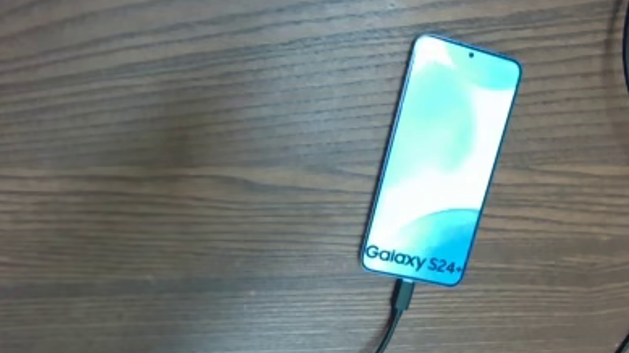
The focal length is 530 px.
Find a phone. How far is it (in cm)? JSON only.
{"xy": [461, 88], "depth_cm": 34.0}
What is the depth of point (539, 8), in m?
0.35
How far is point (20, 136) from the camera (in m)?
0.31
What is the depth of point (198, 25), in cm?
31.4
